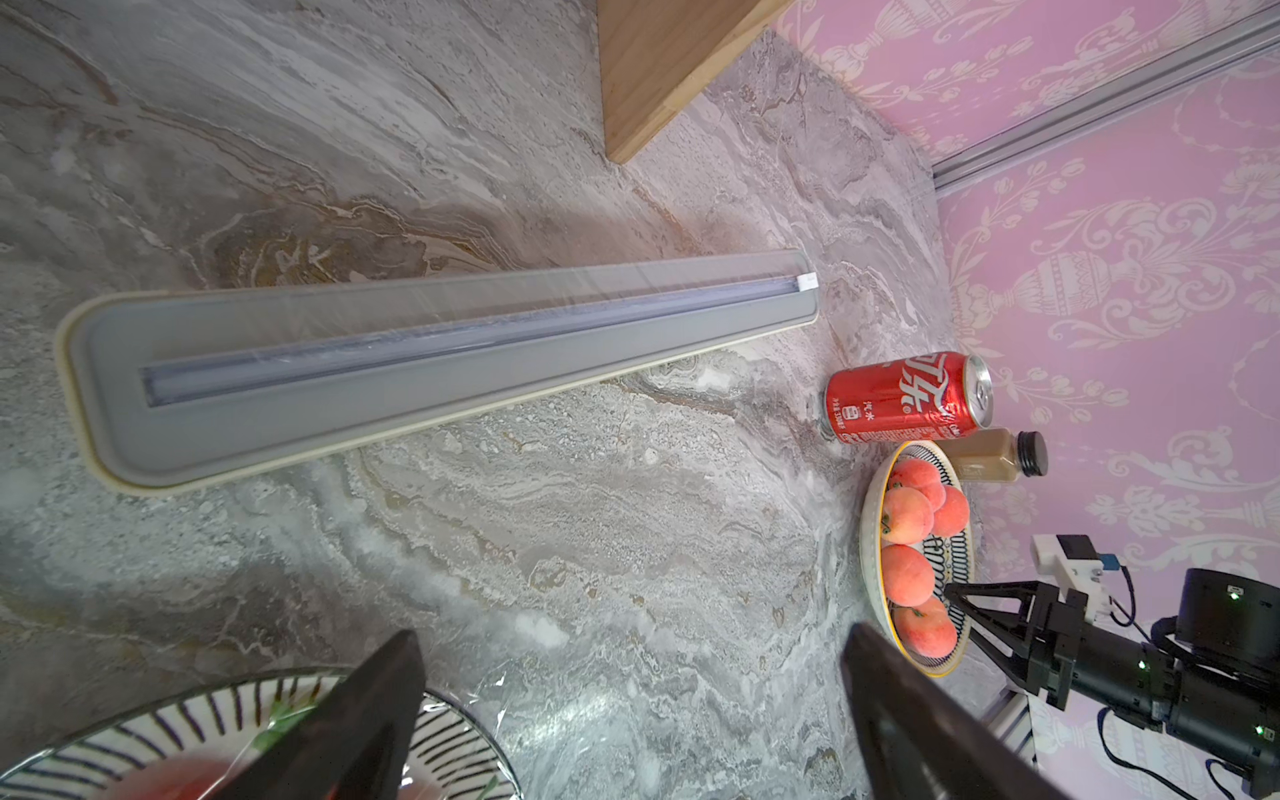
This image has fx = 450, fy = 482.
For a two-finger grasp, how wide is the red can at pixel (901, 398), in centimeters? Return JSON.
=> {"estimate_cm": 6.1}
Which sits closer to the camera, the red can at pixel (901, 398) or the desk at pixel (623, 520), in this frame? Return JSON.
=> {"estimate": "desk"}
